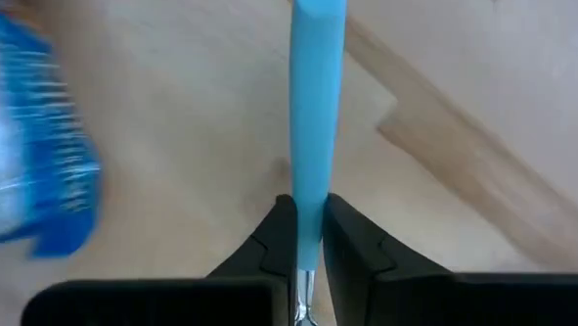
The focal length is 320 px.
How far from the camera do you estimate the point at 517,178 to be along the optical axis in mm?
118

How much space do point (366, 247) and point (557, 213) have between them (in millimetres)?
95

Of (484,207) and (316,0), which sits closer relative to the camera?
(316,0)

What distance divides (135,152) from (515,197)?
149mm

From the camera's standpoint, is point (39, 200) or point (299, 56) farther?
point (39, 200)

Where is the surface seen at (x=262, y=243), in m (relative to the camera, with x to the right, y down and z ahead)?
(-0.006, 0.018, 0.073)

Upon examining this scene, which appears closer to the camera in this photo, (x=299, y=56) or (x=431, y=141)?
(x=299, y=56)

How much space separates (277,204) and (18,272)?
0.457 ft

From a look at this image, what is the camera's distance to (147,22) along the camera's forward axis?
0.12m

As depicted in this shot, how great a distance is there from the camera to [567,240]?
12.1 centimetres

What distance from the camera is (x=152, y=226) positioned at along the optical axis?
0.14 metres

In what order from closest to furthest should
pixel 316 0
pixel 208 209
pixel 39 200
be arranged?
pixel 316 0
pixel 39 200
pixel 208 209

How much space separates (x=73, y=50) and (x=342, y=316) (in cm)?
13.6

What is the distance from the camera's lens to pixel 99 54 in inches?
4.77

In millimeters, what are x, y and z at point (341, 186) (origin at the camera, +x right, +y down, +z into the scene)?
(20, 9, 125)

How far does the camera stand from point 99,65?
122 mm

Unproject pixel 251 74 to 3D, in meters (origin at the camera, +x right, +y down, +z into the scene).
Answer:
(-0.014, -0.033, 0.118)

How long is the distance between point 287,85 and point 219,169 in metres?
0.04

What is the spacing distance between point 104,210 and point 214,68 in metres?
0.08

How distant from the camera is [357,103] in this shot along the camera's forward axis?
11.7 cm

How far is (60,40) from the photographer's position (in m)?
0.12

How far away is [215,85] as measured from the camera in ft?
0.39

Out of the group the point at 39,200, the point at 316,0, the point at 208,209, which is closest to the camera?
the point at 316,0
